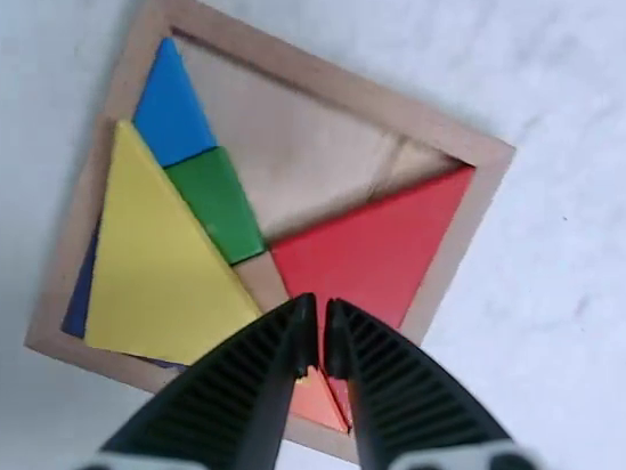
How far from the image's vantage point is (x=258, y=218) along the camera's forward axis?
7.15 inches

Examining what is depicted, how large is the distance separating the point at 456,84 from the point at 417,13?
2.8 cm

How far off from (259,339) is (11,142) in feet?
0.394

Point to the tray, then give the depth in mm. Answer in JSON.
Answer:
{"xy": [330, 83], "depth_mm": 172}

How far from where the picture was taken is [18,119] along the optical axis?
0.174m

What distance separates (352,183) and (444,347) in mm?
72

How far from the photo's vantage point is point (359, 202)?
0.184 m

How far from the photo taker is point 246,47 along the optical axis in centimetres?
16.9

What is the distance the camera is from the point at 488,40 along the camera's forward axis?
0.179 m

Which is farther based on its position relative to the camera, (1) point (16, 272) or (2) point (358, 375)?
(1) point (16, 272)

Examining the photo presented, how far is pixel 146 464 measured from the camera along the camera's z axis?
79 mm

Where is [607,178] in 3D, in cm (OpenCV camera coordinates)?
(10.8, -2.1, 18.8)

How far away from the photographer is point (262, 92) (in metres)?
0.173

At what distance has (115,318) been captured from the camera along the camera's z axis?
0.183 m

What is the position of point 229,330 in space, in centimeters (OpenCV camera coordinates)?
(-2.9, 3.4, 18.4)

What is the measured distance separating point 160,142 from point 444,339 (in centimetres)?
12.4

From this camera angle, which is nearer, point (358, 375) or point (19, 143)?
point (358, 375)
